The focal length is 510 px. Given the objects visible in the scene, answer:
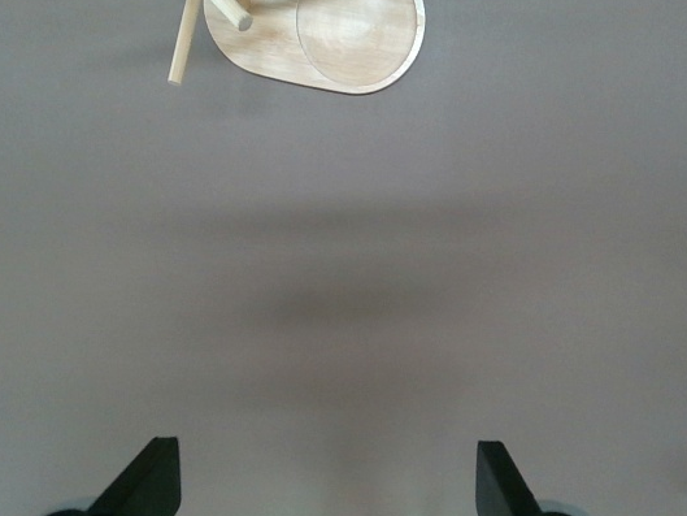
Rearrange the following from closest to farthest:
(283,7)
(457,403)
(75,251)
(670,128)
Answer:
(283,7)
(670,128)
(75,251)
(457,403)

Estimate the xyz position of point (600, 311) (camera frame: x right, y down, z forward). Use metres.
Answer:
(0.307, 0.064, 0.587)

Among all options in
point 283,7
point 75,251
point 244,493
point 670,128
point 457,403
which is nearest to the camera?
point 283,7

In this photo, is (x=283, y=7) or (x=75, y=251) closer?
(x=283, y=7)

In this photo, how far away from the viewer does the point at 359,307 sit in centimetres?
59.2

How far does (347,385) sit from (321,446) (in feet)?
0.31

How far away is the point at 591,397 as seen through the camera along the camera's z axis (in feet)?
2.04

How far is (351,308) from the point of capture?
0.59 metres

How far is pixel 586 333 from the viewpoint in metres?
0.60

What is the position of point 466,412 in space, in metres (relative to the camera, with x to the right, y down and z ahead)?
(0.156, 0.196, 0.630)

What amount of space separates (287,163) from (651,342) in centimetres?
48.5

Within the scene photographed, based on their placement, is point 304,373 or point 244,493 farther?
point 244,493

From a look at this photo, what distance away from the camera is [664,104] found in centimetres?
51.9

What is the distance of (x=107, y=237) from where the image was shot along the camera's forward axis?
1.881 ft

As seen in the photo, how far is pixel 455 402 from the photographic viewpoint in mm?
626

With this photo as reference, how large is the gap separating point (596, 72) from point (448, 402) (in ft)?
1.36

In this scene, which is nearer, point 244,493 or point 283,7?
point 283,7

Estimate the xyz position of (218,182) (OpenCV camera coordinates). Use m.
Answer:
(-0.135, -0.082, 0.553)

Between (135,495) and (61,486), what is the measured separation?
0.68 metres

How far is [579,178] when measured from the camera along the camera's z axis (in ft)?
1.78

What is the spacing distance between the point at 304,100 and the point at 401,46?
11.3cm

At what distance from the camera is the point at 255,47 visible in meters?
0.51

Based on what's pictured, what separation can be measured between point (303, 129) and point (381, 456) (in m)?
0.42
